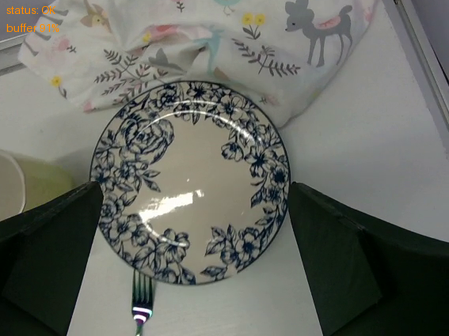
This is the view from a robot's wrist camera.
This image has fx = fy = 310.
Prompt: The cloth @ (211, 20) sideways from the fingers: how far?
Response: Just about 0.8 inches right.

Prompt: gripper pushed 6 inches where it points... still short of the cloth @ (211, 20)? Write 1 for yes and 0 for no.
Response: 1

